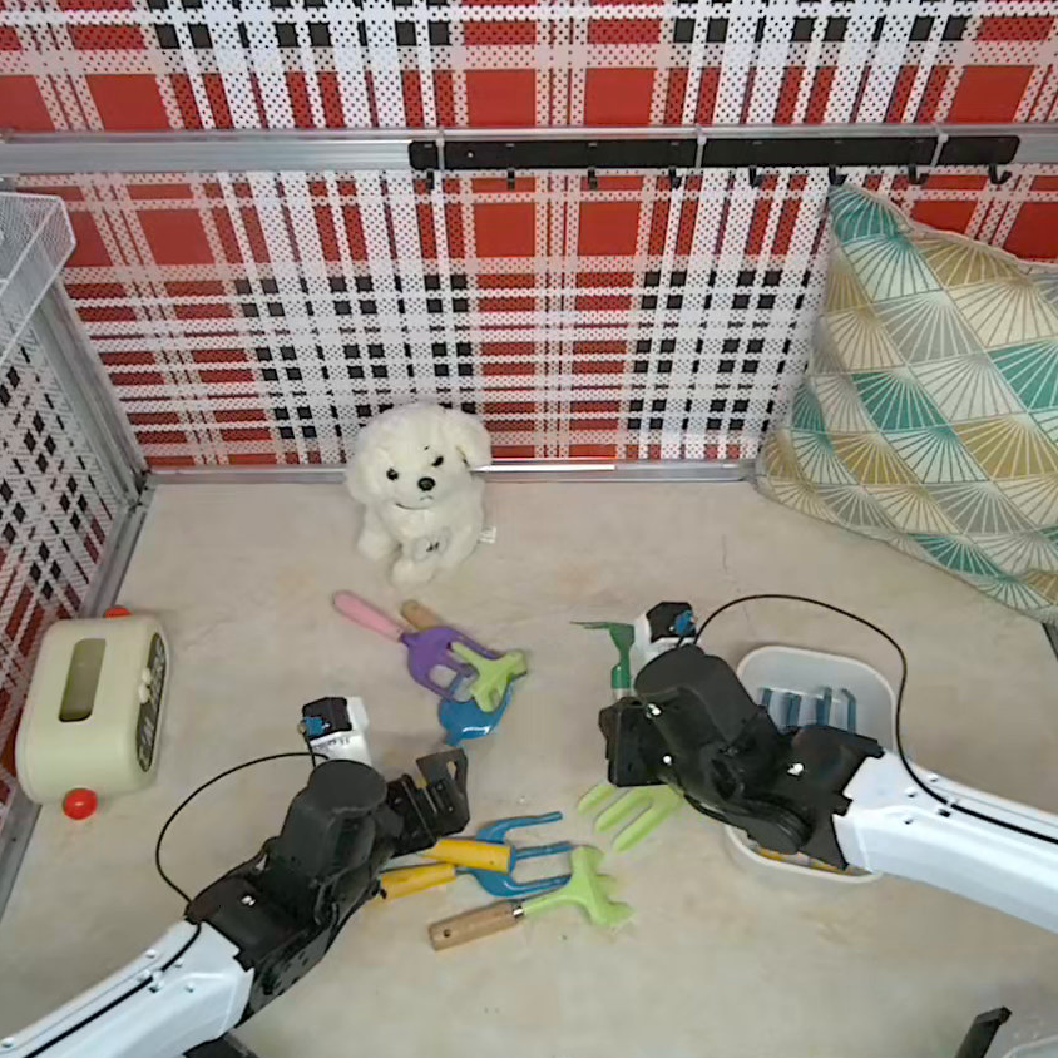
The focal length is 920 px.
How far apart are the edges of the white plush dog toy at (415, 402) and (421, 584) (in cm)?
22.4
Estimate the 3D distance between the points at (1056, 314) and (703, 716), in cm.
58.0
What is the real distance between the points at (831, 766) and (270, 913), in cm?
38.9
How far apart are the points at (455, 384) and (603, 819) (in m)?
0.591
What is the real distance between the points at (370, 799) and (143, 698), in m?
0.385
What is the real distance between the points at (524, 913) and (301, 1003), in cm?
21.4
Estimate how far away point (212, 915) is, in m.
0.609
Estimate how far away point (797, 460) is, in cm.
112.4
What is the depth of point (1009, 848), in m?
0.497
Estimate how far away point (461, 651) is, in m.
1.032
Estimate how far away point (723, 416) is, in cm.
125.1
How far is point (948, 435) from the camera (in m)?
0.958
